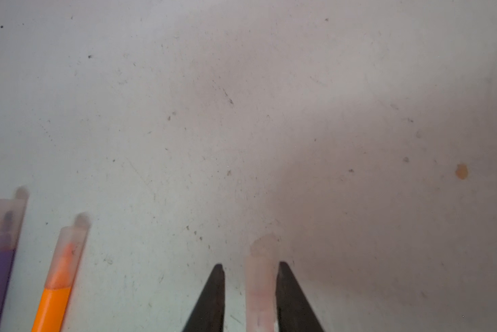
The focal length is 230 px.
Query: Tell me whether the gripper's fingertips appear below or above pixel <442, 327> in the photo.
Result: Above.
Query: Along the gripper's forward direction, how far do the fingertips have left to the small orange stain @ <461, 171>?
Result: 4.8 cm.
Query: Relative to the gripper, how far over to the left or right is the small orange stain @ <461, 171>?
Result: Right by 12.0 cm.
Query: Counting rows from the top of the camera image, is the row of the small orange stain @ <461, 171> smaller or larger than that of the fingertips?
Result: Smaller.
